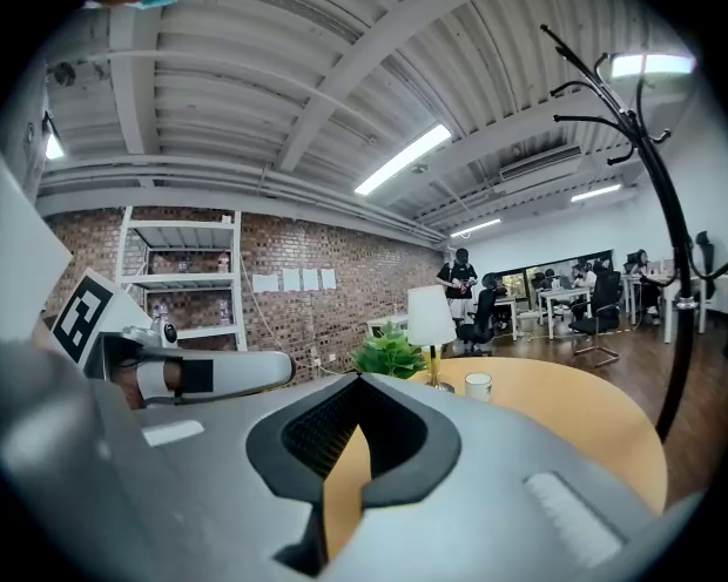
> Is it the case that the plant at (389, 354) lies farther from the camera than the spot at (285, 137)? Format: JSON
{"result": false}
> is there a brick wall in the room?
yes, behind the shelves
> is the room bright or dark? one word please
bright
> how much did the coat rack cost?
can't tell from the photo
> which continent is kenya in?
it's in africa
